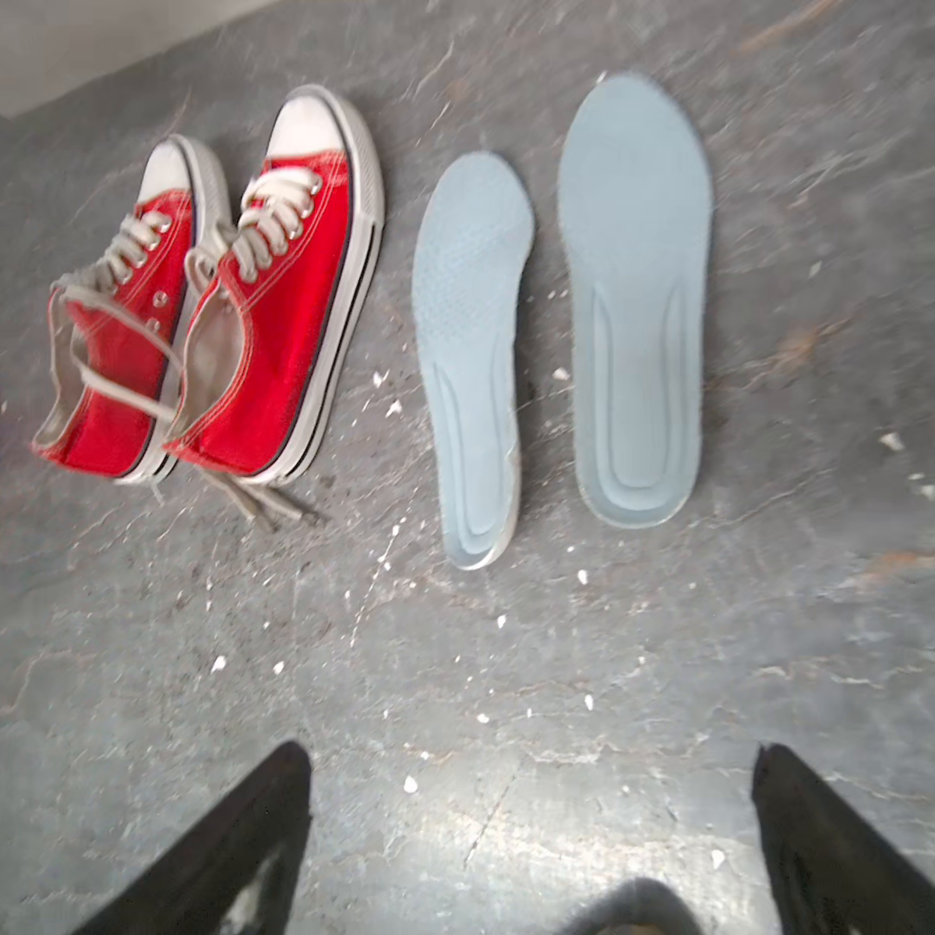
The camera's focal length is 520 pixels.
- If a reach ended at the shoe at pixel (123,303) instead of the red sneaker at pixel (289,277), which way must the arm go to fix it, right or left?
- Right
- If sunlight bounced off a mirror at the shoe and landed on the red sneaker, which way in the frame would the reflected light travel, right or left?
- Right
